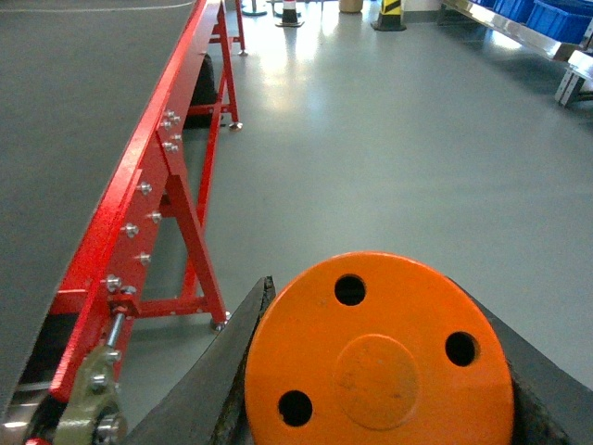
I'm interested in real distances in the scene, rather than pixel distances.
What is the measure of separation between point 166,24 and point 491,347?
128.9 cm

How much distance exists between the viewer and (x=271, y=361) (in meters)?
0.066

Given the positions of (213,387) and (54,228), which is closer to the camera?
(213,387)

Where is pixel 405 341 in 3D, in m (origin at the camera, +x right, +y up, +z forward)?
(0.018, -0.020, 0.066)

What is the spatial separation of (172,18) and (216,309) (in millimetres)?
927

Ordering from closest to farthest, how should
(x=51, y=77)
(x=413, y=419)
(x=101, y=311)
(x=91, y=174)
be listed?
(x=413, y=419) → (x=101, y=311) → (x=91, y=174) → (x=51, y=77)

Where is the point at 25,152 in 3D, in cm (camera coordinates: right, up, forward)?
(-43.5, 12.3, 57.7)

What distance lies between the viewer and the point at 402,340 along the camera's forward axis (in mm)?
66

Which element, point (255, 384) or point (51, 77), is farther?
point (51, 77)

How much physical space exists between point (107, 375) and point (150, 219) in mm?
274

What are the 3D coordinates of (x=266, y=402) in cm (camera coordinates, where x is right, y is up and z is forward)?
(-0.6, -3.0, 6.5)

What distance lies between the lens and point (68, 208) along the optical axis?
18.52 inches

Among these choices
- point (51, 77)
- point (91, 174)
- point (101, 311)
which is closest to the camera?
point (101, 311)

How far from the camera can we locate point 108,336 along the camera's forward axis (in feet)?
1.237

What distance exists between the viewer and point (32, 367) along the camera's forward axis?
334 mm

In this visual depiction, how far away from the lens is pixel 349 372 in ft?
0.211

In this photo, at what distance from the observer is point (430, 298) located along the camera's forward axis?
6.7 centimetres

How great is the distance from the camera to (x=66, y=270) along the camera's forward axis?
39.1cm

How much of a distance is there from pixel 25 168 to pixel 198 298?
2.321 ft

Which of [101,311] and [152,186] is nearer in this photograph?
[101,311]

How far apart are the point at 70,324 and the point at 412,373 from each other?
0.398 metres

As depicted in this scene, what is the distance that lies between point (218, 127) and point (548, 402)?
7.022 feet

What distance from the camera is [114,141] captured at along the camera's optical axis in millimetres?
596
